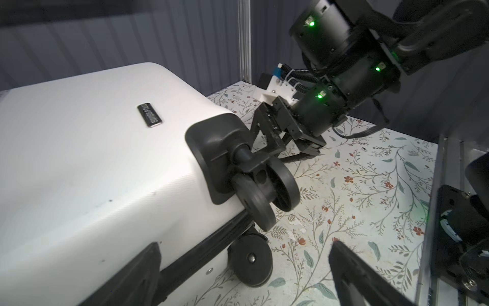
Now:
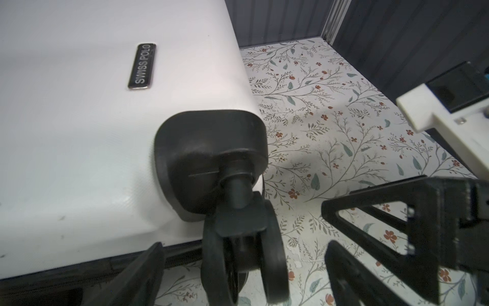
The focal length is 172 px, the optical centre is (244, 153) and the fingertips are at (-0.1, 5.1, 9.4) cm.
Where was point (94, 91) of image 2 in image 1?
[126, 135]
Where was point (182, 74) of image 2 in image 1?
[179, 109]
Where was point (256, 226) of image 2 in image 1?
[263, 160]
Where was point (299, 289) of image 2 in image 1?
[312, 247]
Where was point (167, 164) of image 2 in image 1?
[200, 151]
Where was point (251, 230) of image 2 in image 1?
[262, 162]
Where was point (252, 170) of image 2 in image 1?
[245, 142]
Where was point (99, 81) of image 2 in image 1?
[125, 130]
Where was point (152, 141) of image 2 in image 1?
[185, 143]
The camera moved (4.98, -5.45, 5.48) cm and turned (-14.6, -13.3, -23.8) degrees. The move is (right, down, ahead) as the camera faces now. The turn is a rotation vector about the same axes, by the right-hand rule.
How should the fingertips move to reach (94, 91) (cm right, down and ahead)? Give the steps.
Same point in image 1: (126, 135)
Lens distortion: small
Without the rotation = (126, 135) rotated by (14.6, 13.3, 23.8) degrees = (194, 56)
Shift in x = 194 - 94 = 100 px
Pixels from centre = 194 - 244 = -50 px
Depth = (focal length * move right - pixels from centre * move ahead) / shift = (172 * 4.98 - (-50) * 5.48) / 100 = (856.56 - (-274)) / 100 = 1130.56 / 100 = 11.3 cm
Right of the camera ~ -9.9 cm
Down from the camera ~ -3.8 cm
From the fingertips = (right, down, depth) - fingertips = (-9.9, -3.8, 11.3) - (-0.1, 5.1, 9.4) = (-9.8, -8.9, 1.9) cm
Between the fingers? no
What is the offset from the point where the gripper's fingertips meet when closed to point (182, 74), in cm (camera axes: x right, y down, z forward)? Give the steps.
Same point in image 1: (179, 109)
Lens distortion: small
Without the rotation = (179, 109) rotated by (14.6, 13.3, 23.8) degrees = (250, 46)
Shift in x = 250 - 182 = 68 px
Pixels from centre = 250 - 244 = 6 px
Depth = (focal length * move right - pixels from centre * move ahead) / shift = (172 * 4.98 - 6 * 5.48) / 68 = (856.56 - 32.88) / 68 = 823.68 / 68 = 12.1 cm
Right of the camera ~ -4.4 cm
Down from the camera ~ -5.2 cm
From the fingertips = (right, down, depth) - fingertips = (-4.4, -5.2, 12.1) - (-0.1, 5.1, 9.4) = (-4.3, -10.3, 2.7) cm
Between the fingers? no
